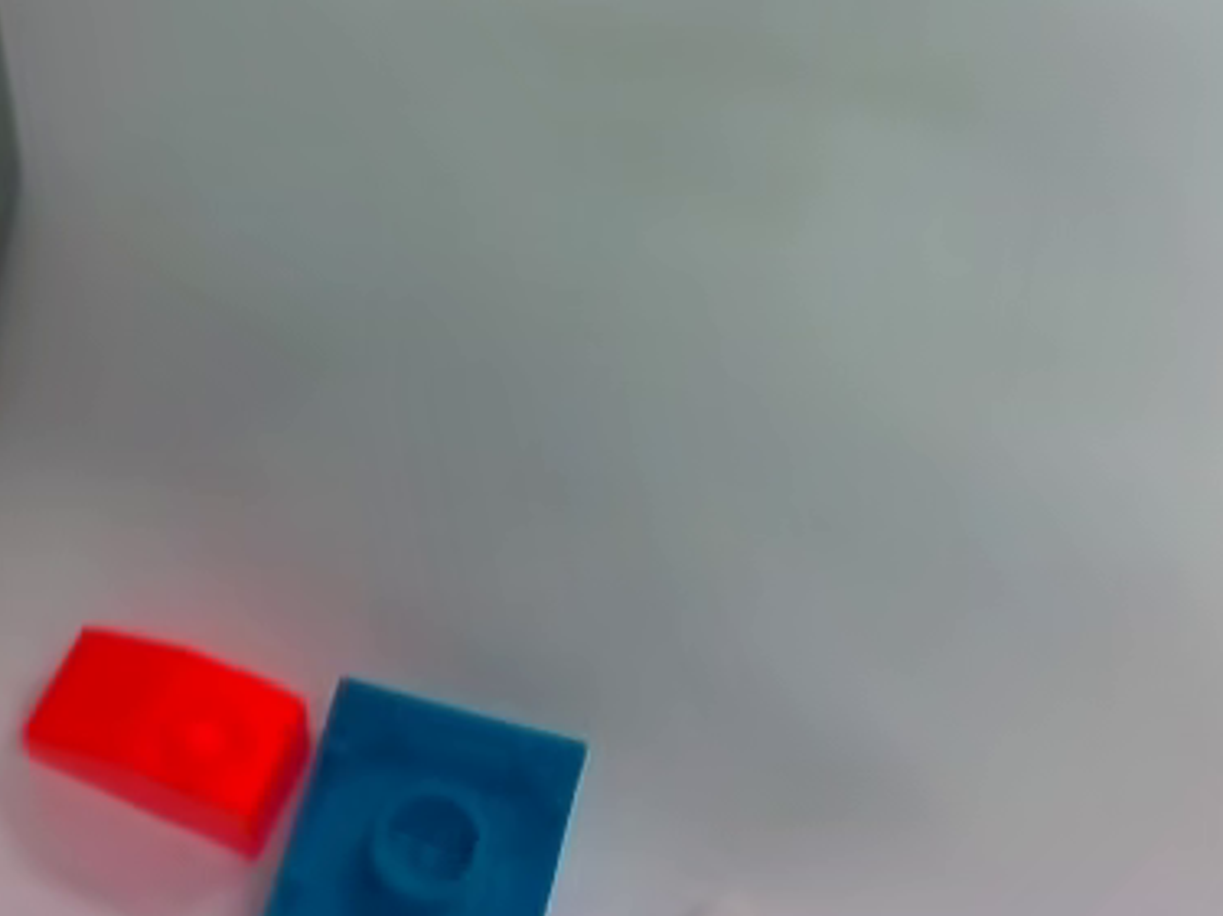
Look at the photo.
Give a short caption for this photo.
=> Toy bricks on a pale grey surface
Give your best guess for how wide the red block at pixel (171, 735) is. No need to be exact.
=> approximately 2 centimeters
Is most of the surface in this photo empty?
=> Yes, most of the surface is bare.
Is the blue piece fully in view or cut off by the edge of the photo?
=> It is cut off by the bottom edge of the photo.
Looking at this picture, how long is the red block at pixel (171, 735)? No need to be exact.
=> approximately 3 centimeters
